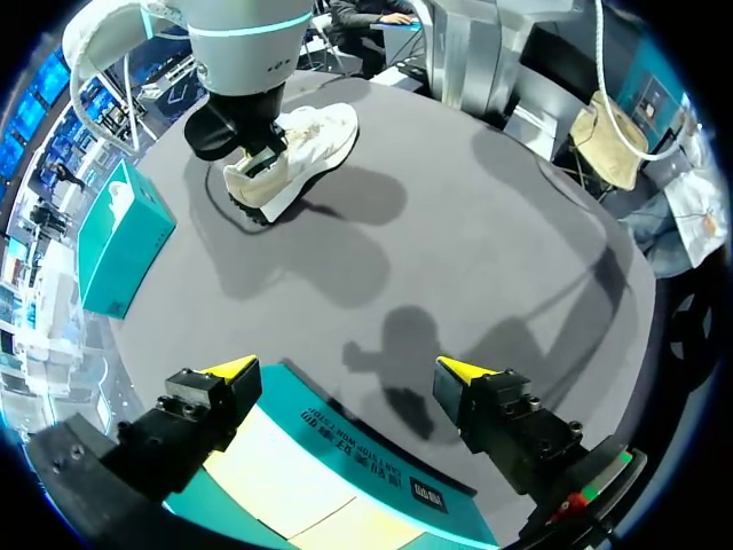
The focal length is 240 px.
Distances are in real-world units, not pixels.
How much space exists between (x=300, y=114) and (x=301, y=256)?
24.0 cm

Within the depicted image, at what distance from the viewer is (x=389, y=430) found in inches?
10.87

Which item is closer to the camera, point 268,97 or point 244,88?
point 244,88

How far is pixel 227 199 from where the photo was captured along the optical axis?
0.429m

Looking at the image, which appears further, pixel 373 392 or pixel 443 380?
pixel 373 392

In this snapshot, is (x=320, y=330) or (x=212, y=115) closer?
(x=212, y=115)

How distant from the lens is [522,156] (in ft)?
1.223

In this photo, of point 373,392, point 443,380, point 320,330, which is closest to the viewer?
point 443,380

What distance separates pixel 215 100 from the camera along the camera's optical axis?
0.572 ft

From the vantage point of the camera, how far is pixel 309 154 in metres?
0.351

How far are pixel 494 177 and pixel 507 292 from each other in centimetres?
21.3

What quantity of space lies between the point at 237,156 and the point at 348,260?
0.388 meters

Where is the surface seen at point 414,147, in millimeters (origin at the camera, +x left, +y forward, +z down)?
(-103, 405, -240)

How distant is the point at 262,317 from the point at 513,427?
13.90 inches

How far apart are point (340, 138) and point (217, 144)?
0.246m

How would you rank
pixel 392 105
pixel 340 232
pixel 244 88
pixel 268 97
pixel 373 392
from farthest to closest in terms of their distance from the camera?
1. pixel 392 105
2. pixel 340 232
3. pixel 373 392
4. pixel 268 97
5. pixel 244 88

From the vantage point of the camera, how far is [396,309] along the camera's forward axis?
12.79 inches

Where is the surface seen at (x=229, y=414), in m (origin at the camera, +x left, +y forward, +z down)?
(0.049, 0.070, 0.052)

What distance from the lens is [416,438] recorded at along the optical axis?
0.268 meters

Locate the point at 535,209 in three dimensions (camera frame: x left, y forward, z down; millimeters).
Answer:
(-315, 339, -117)

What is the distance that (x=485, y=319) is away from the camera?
303 millimetres

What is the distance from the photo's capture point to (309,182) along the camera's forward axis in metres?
0.409

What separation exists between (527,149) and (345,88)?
46.9cm
